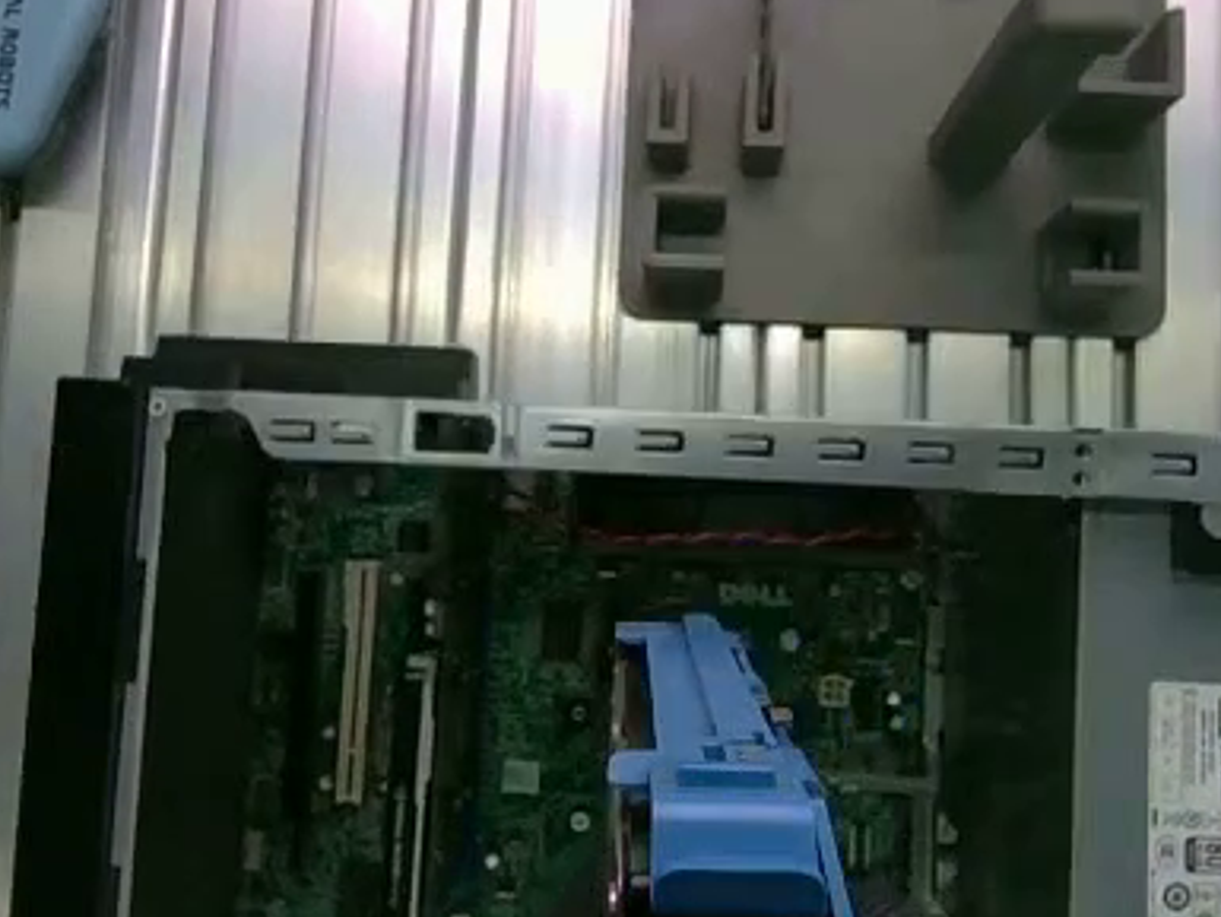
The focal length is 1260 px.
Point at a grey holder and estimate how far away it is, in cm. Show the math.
Location: (905, 80)
Edges: (632, 35), (1180, 52)
Size in the image = √((1180 − 632)² + (52 − 35)²) = 548 px
True size ≈ 20.3 cm
Distance = focal length × true size / size in the image = 1260 × 20.3 / 548 = 46.7 cm
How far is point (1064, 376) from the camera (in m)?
0.483
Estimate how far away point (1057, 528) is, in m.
0.336
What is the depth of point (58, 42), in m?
0.462
